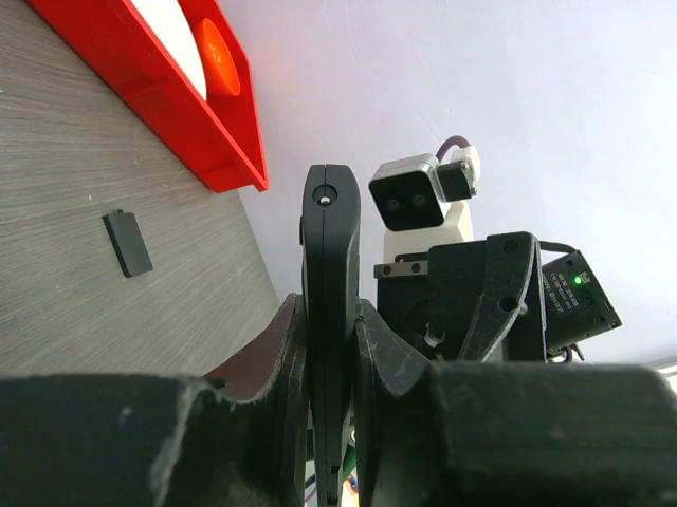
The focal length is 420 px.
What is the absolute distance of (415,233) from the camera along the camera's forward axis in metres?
0.272

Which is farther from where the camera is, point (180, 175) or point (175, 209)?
point (180, 175)

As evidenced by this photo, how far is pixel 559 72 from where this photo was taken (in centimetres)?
67.9

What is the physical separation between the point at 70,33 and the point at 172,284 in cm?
23.9

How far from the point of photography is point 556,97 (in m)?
0.689

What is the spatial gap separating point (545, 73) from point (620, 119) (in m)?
0.150

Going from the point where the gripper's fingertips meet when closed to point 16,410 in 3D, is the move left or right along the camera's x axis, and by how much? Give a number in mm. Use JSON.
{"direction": "left", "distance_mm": 22}

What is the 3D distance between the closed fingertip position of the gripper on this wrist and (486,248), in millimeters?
112

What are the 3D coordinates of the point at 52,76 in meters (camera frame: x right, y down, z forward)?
(-0.234, -0.146, 0.335)

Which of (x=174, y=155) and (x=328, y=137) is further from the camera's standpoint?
(x=328, y=137)

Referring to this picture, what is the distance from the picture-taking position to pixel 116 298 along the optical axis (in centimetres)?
33.3

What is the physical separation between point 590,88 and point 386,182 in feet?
2.030

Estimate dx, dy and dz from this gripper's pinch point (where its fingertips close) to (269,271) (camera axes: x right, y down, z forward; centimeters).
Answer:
(-13.0, 1.3, 64.2)

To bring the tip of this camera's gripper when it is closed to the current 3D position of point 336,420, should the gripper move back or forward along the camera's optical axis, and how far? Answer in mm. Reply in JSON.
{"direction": "back", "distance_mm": 32}

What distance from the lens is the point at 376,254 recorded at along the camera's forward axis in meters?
0.770

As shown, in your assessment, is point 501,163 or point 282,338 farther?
point 501,163

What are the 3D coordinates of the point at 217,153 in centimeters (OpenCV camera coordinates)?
(-14.9, -12.5, 50.7)

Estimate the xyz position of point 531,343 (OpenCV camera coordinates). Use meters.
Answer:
(0.092, 0.042, 0.198)

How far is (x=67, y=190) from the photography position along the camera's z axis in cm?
31.5

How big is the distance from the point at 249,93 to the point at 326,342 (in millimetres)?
642

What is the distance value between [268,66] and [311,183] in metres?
0.701

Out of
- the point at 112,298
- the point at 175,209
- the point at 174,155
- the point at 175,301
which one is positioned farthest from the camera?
the point at 174,155

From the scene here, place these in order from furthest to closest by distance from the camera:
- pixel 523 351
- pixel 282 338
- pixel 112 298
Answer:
pixel 112 298 > pixel 523 351 > pixel 282 338

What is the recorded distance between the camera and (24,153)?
0.938 ft

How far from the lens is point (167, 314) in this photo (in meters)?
0.398

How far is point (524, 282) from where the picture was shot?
0.192m
